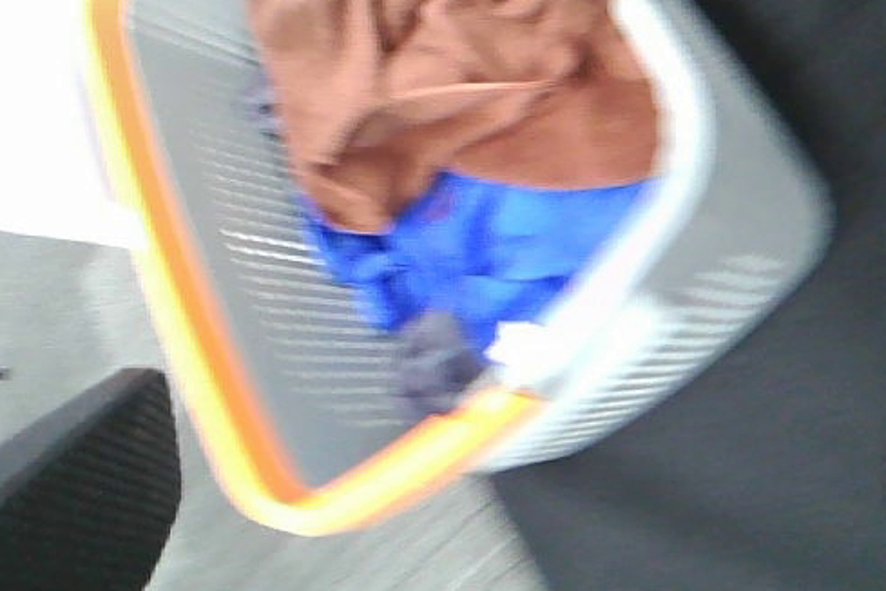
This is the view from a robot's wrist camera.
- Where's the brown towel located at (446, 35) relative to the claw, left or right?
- Pretty sure it's left.
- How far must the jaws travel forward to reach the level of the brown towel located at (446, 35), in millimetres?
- Still 400 millimetres.
